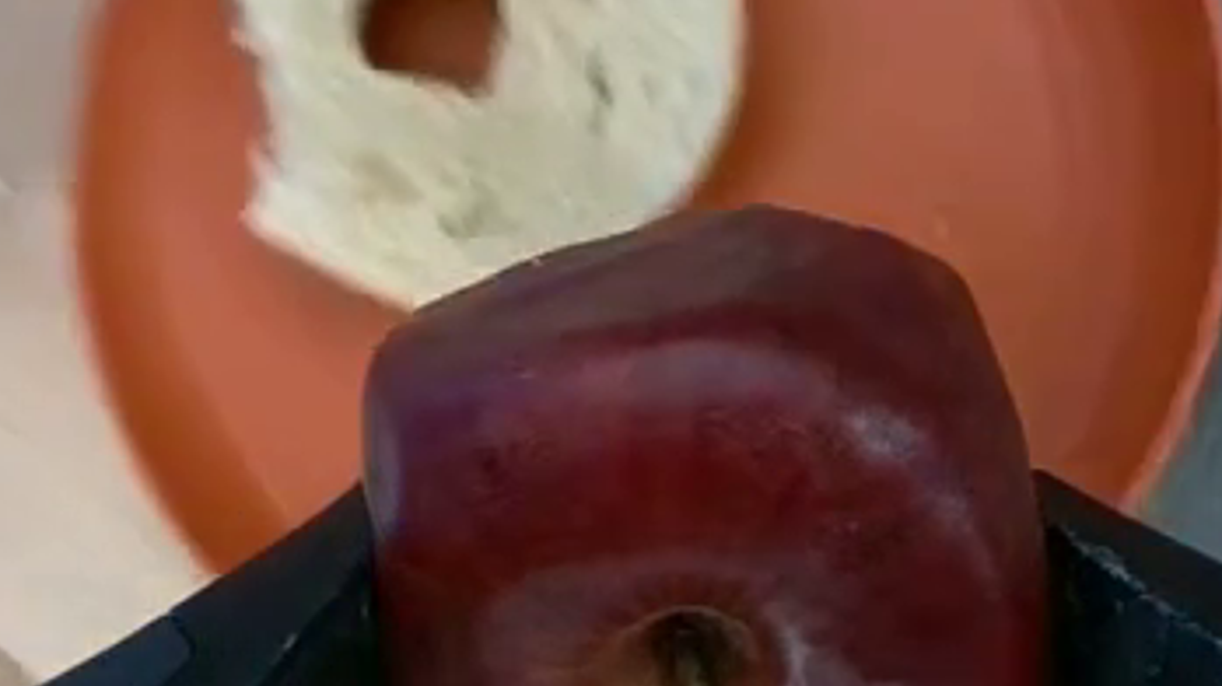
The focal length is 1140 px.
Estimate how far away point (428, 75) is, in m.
0.202
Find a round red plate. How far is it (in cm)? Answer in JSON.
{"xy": [989, 64], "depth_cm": 18.6}
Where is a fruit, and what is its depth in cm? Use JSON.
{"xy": [702, 484], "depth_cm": 8.3}
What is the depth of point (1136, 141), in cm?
17.3
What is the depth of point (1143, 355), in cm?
17.2
